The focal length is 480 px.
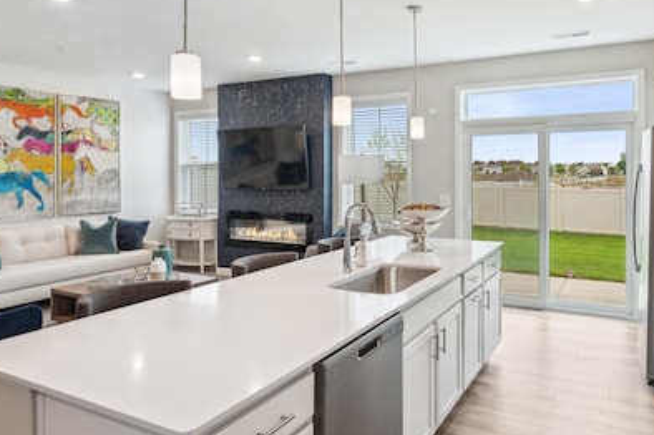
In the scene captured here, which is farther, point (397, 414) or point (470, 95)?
point (470, 95)

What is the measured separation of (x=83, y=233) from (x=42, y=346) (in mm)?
5047

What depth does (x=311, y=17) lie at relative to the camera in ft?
12.8

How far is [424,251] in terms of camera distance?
334 cm

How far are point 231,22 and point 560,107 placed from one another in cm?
340

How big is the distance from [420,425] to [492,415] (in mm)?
800

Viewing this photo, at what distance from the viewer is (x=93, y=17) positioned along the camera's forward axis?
409 centimetres

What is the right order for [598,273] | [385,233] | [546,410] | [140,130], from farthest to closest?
1. [140,130]
2. [385,233]
3. [598,273]
4. [546,410]

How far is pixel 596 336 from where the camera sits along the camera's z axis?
4.12m

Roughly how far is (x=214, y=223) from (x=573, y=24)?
5523 millimetres

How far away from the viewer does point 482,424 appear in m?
2.81

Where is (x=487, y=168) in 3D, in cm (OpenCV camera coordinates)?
(183, -56, 528)

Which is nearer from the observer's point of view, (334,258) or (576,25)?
(334,258)

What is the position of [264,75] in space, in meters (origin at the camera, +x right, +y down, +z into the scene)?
(-0.79, -1.88, 6.31)

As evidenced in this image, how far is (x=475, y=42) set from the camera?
4460 mm

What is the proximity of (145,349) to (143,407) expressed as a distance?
417 mm

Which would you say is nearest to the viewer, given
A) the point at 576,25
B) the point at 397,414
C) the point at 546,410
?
the point at 397,414

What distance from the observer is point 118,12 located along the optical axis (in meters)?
3.94

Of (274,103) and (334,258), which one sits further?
(274,103)

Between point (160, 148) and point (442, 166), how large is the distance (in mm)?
4614

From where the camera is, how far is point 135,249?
21.5 ft

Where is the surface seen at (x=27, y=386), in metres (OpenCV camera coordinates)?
(-0.77, 0.43, 1.43)

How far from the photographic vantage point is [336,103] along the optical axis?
3.16 meters
